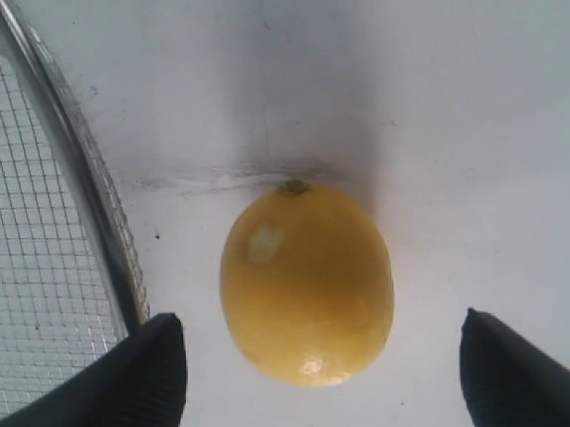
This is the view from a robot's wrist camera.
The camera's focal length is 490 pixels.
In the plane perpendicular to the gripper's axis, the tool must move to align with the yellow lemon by 0.4 cm to the left and 0.9 cm up.
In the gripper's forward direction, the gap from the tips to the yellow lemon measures 1.6 cm.
